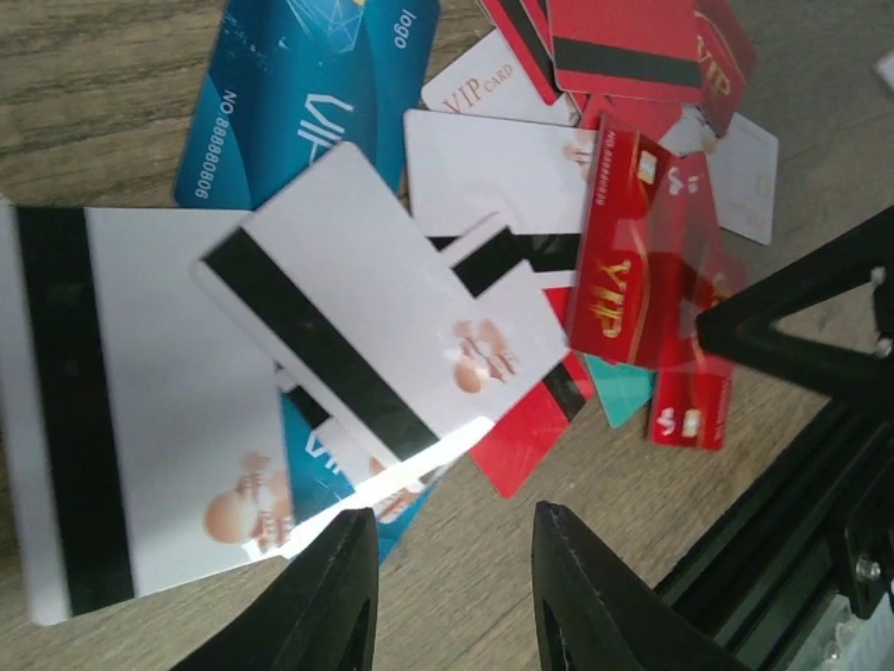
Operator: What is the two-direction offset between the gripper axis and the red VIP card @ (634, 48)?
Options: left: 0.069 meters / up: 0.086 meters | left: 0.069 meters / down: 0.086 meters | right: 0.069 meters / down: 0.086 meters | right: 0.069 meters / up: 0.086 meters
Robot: right: 0.069 meters / up: 0.086 meters
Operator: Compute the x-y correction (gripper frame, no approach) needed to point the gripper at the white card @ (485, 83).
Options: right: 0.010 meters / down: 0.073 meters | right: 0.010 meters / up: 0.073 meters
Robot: right: 0.010 meters / up: 0.073 meters
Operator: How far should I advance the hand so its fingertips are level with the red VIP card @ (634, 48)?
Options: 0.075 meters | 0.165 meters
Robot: 0.165 meters
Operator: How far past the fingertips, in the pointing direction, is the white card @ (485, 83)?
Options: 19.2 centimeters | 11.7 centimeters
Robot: 11.7 centimeters
